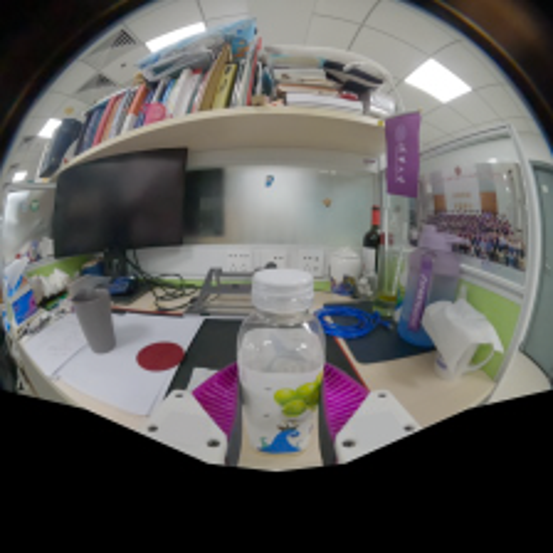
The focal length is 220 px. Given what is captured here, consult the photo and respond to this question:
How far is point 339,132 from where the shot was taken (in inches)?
18.09

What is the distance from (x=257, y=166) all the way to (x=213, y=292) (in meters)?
0.423

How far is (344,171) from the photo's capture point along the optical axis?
2.125 feet

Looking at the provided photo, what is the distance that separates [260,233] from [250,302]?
0.234 m

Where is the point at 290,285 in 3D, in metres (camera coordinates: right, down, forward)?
(0.006, 0.005, 0.102)

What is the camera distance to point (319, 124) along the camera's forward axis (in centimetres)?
42.9

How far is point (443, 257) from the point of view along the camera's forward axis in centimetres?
28.1

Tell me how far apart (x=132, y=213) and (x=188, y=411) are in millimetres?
669

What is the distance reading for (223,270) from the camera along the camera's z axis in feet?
2.253

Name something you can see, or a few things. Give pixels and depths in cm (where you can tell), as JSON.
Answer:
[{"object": "red round coaster", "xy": [161, 356], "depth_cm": 29.8}, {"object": "white box", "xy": [460, 334]}, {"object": "grey cup", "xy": [95, 317]}, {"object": "clear plastic water bottle", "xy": [280, 359]}, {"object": "blue cable", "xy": [351, 319]}, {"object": "monitor", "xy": [124, 203], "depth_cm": 51.9}]

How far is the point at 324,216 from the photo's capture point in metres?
0.689

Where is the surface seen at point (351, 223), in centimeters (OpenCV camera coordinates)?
(25.3, -17.8, 69.6)

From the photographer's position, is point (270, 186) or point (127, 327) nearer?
point (127, 327)

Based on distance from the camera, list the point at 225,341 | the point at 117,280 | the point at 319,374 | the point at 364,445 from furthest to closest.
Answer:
the point at 117,280
the point at 225,341
the point at 319,374
the point at 364,445

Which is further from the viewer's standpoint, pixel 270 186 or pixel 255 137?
pixel 270 186

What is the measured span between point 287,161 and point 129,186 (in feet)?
1.701

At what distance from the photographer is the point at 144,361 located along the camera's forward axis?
0.912ft

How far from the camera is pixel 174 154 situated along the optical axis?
0.536m
